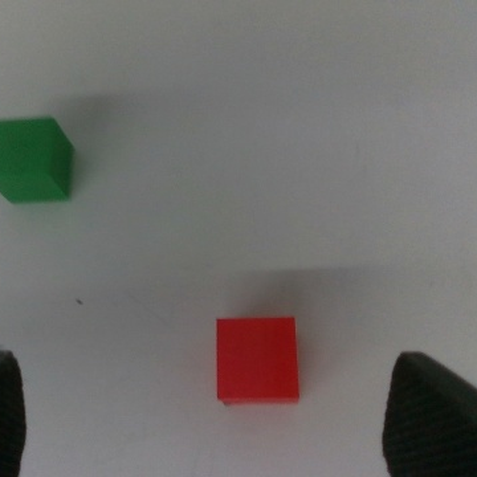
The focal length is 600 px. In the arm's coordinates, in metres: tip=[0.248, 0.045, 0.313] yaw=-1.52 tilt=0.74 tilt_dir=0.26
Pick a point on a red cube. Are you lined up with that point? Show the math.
Red cube: pixel (257, 343)
Going straight down, the gripper lands at: (267, 446)
Offset right in the picture ≈ -0.001 m
Offset up in the picture ≈ 0.059 m
Picture right, in the arm's axes = (cos(yaw), sin(yaw)) = (cos(-1.52), sin(-1.52)) = (0.051, -0.999)
Picture up, in the arm's axes = (-sin(yaw), cos(yaw)) = (0.999, 0.051)
Move = offset right × picture right + offset up × picture up = -0.001 × (0.051, -0.999) + 0.059 × (0.999, 0.051) = (0.059, 0.004) m
Goal = tip + move = (0.248, 0.045) + (0.059, 0.004) = (0.307, 0.049) m
Length of the move = √(0.059² + 0.004²) = 0.059 m
Lined up (within 0.02 m)? 0.059 ≥ 0.02, so no
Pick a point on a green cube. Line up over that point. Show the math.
Green cube: pixel (31, 150)
Going straight down, the gripper lands at: (267, 446)
Offset right in the picture ≈ -0.163 m
Offset up in the picture ≈ 0.209 m
Picture right, in the arm's axes = (cos(yaw), sin(yaw)) = (cos(-1.52), sin(-1.52)) = (0.051, -0.999)
Picture up, in the arm's axes = (-sin(yaw), cos(yaw)) = (0.999, 0.051)
Move = offset right × picture right + offset up × picture up = -0.163 × (0.051, -0.999) + 0.209 × (0.999, 0.051) = (0.200, 0.173) m
Goal = tip + move = (0.248, 0.045) + (0.200, 0.173) = (0.448, 0.218) m
Length of the move = √(0.200² + 0.173²) = 0.264 m
Lined up before the move (within 0.02 m)? 0.264 ≥ 0.02, so no
